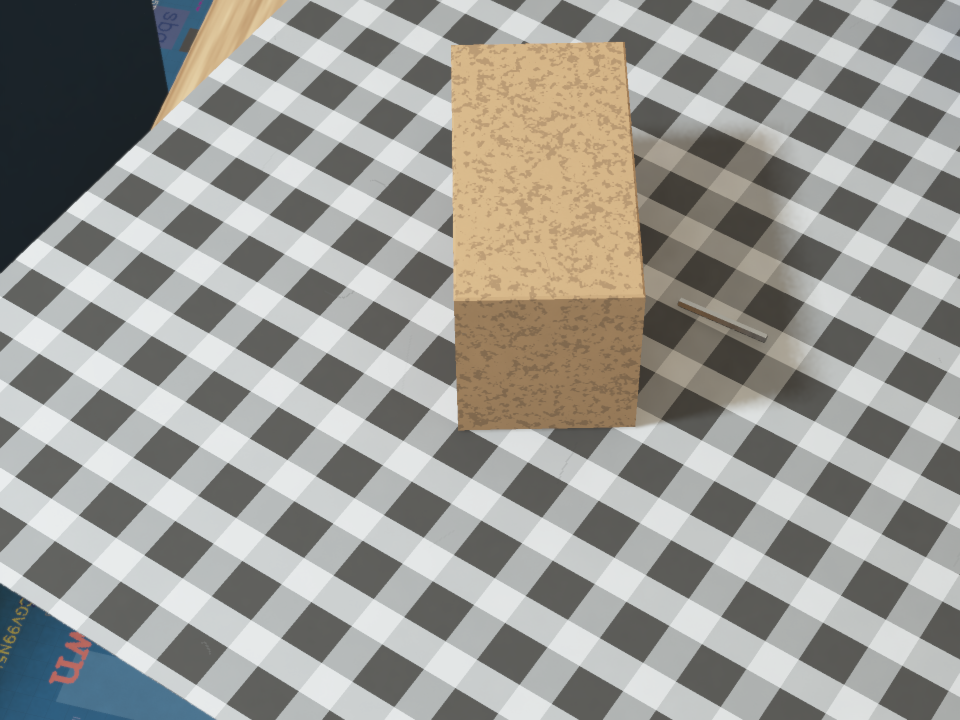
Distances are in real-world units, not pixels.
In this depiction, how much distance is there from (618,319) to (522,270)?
0.119ft

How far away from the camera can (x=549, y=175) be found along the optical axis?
733 mm

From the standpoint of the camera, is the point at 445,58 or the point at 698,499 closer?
the point at 698,499

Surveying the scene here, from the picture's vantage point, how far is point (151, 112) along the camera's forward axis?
1822 mm

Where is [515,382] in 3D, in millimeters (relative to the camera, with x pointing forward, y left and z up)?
(736, -12, -8)

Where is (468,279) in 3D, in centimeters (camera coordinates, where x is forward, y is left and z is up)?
(70.5, 0.4, 2.7)

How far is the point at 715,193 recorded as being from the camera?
32.57 inches

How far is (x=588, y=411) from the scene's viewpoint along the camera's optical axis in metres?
0.751

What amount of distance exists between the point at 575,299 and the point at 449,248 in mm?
121

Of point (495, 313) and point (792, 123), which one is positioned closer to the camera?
point (495, 313)

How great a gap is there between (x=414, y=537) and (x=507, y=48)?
0.182 metres

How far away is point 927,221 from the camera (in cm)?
81.7

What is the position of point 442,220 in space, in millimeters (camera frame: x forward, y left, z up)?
(820, 15, 54)

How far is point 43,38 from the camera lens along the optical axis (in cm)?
156.0

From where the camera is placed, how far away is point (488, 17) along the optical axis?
889 millimetres

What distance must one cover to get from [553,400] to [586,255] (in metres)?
0.061

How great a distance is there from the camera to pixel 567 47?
2.530ft

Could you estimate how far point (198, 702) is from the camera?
0.694 meters

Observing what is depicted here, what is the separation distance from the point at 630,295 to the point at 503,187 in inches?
2.51

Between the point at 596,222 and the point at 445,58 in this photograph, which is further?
the point at 445,58

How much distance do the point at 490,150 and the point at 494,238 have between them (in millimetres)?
41
